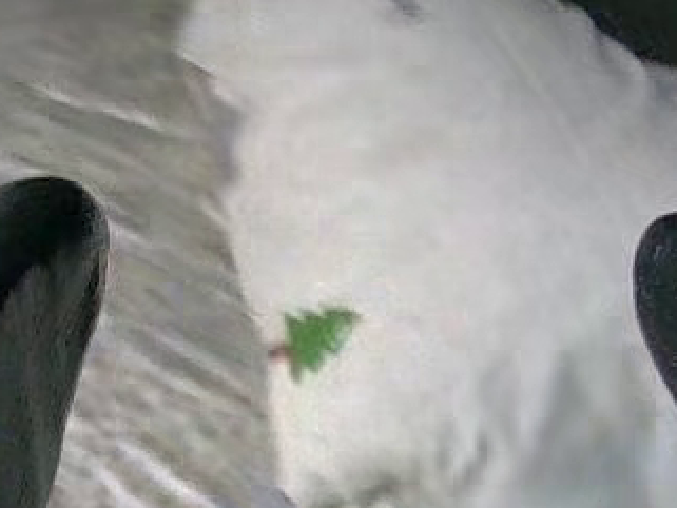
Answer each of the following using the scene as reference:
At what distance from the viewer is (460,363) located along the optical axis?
426mm

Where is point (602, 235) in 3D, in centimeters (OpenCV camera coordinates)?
(13.5, -1.0, 44.2)

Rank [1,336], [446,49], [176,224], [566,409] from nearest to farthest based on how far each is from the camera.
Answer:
[1,336] → [566,409] → [446,49] → [176,224]

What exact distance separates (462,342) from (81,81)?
0.64 metres

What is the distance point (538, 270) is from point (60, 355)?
14.58 inches

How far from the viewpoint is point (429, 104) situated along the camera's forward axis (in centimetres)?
52.5

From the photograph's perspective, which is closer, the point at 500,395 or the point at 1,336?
the point at 1,336

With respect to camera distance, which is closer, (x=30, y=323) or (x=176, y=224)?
(x=30, y=323)

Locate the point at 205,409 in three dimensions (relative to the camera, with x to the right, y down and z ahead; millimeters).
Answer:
(-87, 101, 567)

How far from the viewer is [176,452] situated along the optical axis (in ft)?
1.79

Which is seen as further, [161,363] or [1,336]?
[161,363]

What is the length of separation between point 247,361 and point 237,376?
0.54 inches

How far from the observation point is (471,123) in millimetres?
505

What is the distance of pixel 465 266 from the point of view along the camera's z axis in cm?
44.7

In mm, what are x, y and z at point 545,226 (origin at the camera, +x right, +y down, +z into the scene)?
(108, -15, 450)

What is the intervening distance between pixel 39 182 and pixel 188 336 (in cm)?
52.8

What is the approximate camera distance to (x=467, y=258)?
44.9cm

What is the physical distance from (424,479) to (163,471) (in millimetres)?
184

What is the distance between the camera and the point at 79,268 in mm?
96

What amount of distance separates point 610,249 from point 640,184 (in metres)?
0.05

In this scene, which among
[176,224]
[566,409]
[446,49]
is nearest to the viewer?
[566,409]

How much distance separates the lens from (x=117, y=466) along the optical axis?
541mm

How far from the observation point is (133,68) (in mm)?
920
